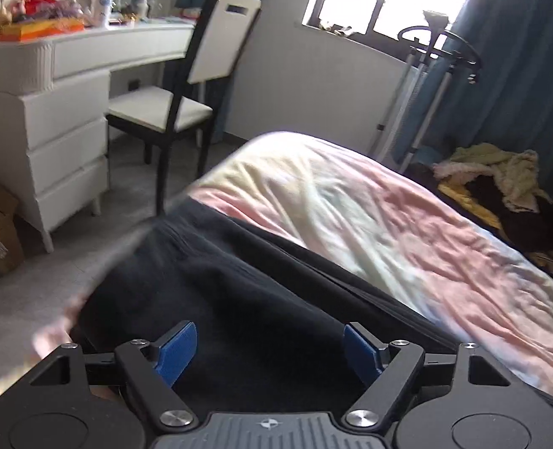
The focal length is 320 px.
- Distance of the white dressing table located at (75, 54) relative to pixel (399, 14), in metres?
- about 1.506 metres
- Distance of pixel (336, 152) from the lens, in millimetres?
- about 572 millimetres
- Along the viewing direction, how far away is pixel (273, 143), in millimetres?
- about 560 millimetres
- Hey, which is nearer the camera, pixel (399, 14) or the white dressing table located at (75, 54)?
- the white dressing table located at (75, 54)
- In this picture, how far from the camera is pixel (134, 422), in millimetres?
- about 52 millimetres
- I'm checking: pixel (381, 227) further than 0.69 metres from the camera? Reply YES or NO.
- NO
